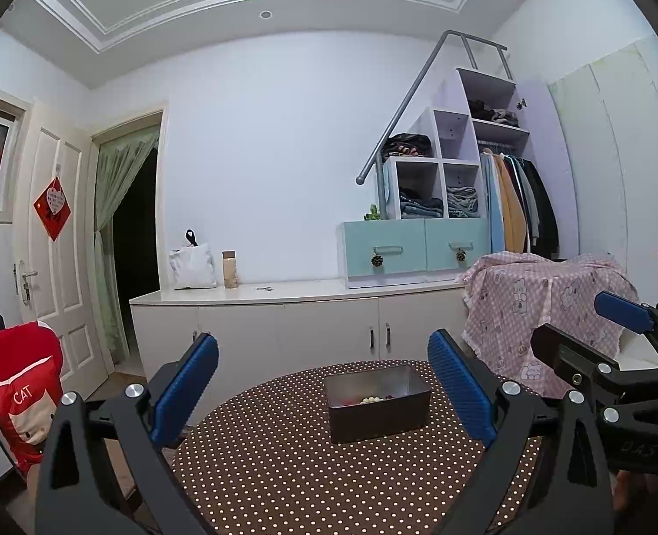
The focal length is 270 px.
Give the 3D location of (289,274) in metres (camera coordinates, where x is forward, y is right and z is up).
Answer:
(1.471, -0.214, -0.038)

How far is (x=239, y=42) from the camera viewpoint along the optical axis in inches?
52.76

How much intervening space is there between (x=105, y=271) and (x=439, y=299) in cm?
247.8

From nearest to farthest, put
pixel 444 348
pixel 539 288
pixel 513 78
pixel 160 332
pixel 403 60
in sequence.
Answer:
pixel 444 348 < pixel 539 288 < pixel 160 332 < pixel 513 78 < pixel 403 60

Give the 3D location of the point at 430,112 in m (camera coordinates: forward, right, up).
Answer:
(1.112, 0.511, 0.763)

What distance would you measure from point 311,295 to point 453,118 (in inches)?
46.17

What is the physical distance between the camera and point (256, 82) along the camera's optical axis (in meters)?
1.380

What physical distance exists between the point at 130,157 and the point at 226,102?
90.3 centimetres

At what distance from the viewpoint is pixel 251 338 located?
41.09 inches

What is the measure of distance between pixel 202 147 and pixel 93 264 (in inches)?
51.42

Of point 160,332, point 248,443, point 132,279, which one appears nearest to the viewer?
point 248,443

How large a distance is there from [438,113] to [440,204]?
493 mm

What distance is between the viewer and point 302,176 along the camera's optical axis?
143.3cm

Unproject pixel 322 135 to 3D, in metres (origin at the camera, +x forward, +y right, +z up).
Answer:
(1.421, -0.037, 0.754)

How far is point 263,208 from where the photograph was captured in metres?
1.436

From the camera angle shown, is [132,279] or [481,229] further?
[132,279]

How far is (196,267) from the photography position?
134.2 cm

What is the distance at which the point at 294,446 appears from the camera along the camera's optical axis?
0.308m

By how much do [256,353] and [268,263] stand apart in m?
0.561

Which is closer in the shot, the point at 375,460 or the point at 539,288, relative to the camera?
the point at 375,460

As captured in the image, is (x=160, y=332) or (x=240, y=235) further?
(x=240, y=235)

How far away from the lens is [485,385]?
0.242 feet

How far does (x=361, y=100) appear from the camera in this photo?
141.4 cm
